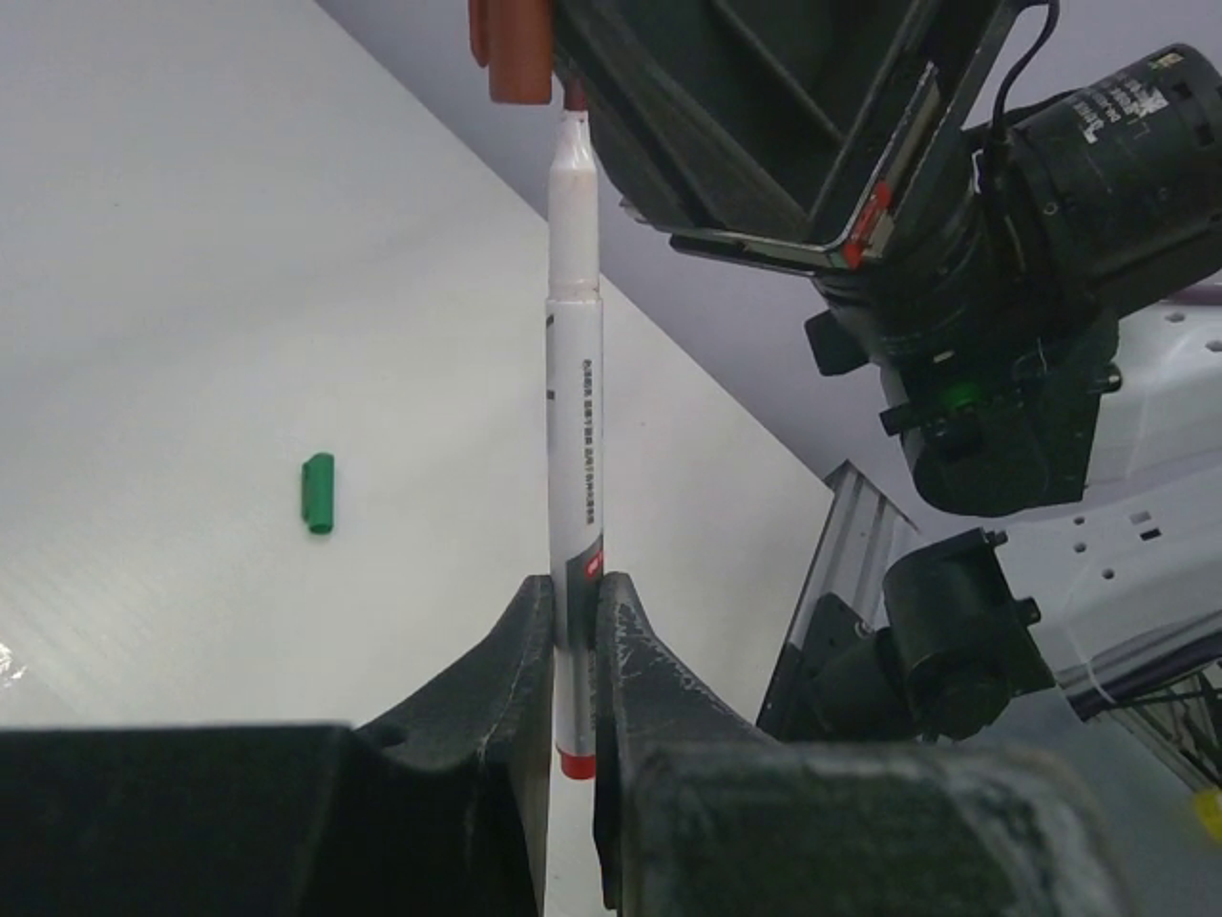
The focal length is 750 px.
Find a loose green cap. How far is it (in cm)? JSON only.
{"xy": [319, 491], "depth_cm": 34.9}
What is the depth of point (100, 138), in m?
0.413
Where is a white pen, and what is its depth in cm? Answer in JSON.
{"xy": [573, 381], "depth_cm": 13.0}
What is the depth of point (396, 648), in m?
0.332
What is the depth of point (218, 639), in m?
0.290
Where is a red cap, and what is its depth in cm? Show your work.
Position in the image: (512, 48)
Edges: (472, 53), (552, 53)
Size in the image = 552 - 472 = 80 px
True size ≈ 1.4 cm
Depth = focal length × true size / size in the image = 750 × 1.4 / 80 = 13.1 cm
